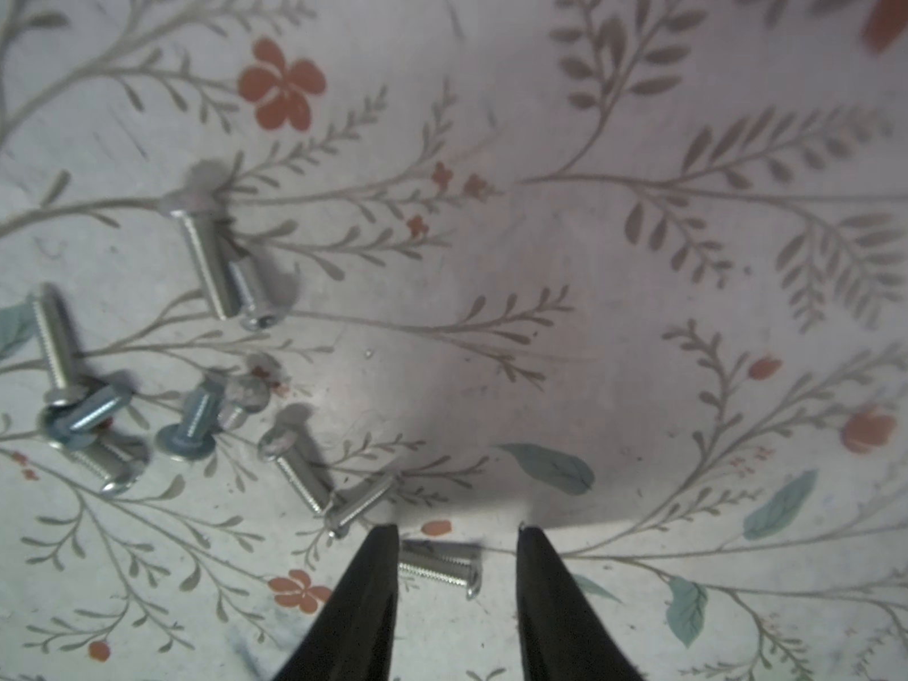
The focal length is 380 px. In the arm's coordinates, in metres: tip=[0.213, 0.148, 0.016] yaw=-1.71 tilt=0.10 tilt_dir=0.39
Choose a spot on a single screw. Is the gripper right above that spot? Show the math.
Single screw: pixel (438, 568)
Going straight down, the gripper lands at: (458, 520)
Gap right in the picture ≈ -0.006 m
Gap up in the picture ≈ -0.016 m
Picture right, in the arm's axes = (cos(yaw), sin(yaw)) = (cos(-1.71), sin(-1.71)) = (-0.139, -0.990)
Picture up, in the arm's axes = (-sin(yaw), cos(yaw)) = (0.990, -0.139)
Move = gap right × picture right + gap up × picture up = -0.006 × (-0.139, -0.990) + (-0.016) × (0.990, -0.139) = (-0.015, 0.008) m
New position = tip + move = (0.213, 0.148) + (-0.015, 0.008) = (0.198, 0.156) m
Distance to move = √((-0.015)² + 0.008²) = 0.017 m
Lined up (within 0.02 m)? 0.017 < 0.02, so yes
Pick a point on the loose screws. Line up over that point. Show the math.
Loose screws: pixel (193, 424)
Going straight down, the gripper lands at: (458, 520)
Gap right in the picture ≈ -0.060 m
Gap up in the picture ≈ 0.032 m
Picture right, in the arm's axes = (cos(yaw), sin(yaw)) = (cos(-1.71), sin(-1.71)) = (-0.139, -0.990)
Picture up, in the arm's axes = (-sin(yaw), cos(yaw)) = (0.990, -0.139)
Move = gap right × picture right + gap up × picture up = -0.060 × (-0.139, -0.990) + 0.032 × (0.990, -0.139) = (0.040, 0.055) m
New position = tip + move = (0.213, 0.148) + (0.040, 0.055) = (0.253, 0.203) m
Distance to move = √(0.040² + 0.055²) = 0.068 m
Lined up before the move (within 0.02 m)? 0.068 ≥ 0.02, so no
